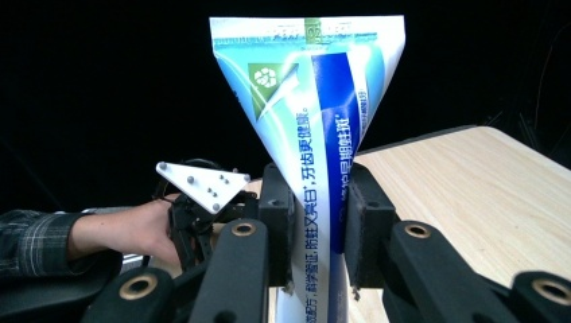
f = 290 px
Please compare point (270, 47) and point (547, 113) and say which is nearer to the camera.
point (270, 47)
Please compare point (307, 127) and point (505, 41) and say which is nearer to the camera.
point (307, 127)
Kindly provide the distance between point (547, 113) and point (35, 176).
~1941 mm
More than 410 mm between the camera and point (88, 162)? (yes/no)
yes
Let me know the depth of point (18, 202).
~1081 mm
How far is point (270, 47) located from point (18, 202)?
~1413 mm
What's the depth to point (35, 176)?
~1029 mm
What's the spatial distance between point (88, 162) and point (307, 127)?
~1171 mm
